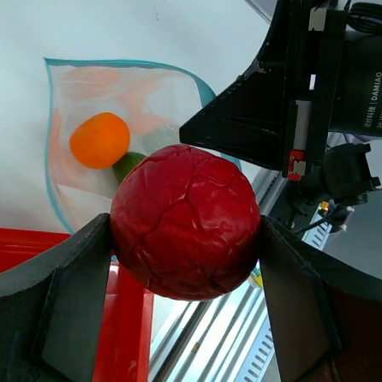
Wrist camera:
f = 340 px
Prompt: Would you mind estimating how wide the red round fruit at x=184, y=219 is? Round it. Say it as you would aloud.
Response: two inches

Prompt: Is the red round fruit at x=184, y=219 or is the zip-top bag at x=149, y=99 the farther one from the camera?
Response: the zip-top bag

